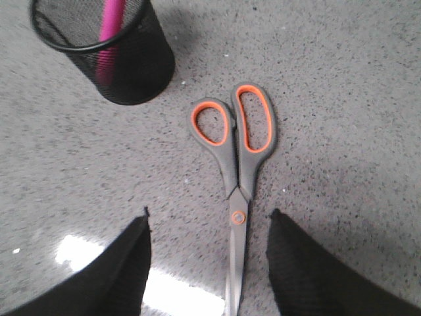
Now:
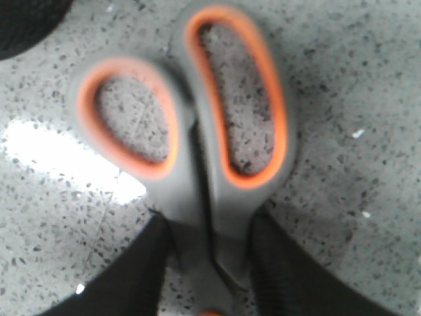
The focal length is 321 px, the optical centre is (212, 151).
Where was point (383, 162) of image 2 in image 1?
[299, 129]
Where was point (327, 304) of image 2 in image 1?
on the gripper
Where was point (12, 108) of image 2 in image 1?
[146, 118]
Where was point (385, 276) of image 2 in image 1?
[308, 180]
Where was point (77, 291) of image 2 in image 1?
on the gripper
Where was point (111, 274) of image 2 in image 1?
on the gripper
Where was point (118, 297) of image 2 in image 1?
on the gripper
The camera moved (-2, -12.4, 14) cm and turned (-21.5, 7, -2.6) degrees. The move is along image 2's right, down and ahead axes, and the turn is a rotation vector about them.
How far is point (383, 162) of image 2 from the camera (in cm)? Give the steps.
Same point in image 1: (299, 129)
Lens distortion: small
Without the rotation = (299, 129) rotated by (21.5, -7, 2.6) degrees = (268, 4)
Parallax in y = 4 - 162 = -158 px
Pixels from centre = 4 - 151 = -147 px
Depth = (focal length * move down - pixels from centre * move ahead) / parallax = (321 * (-12.4) - (-147) * 14) / (-158) = (-3980.4 - (-2058)) / (-158) = -1922.4 / (-158) = 12.2 cm
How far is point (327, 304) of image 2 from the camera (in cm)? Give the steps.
Same point in image 1: it moves with the camera, so can't triangulate
Depth by eye: about 6.4 cm
